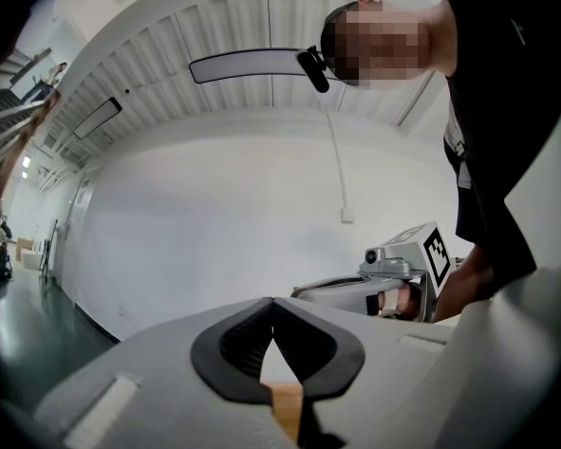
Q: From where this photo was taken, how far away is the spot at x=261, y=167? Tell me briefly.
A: Its depth is about 111.9cm.
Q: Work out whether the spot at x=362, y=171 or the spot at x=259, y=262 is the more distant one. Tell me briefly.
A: The spot at x=362, y=171 is further.
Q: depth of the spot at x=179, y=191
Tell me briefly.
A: It's roughly 105.3cm from the lens.
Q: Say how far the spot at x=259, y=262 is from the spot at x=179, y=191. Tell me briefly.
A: About 91.7cm apart.
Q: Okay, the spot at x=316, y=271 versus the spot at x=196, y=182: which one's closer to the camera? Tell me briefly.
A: That's the spot at x=316, y=271.
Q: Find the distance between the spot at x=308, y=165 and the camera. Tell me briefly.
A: That's 113.3cm.
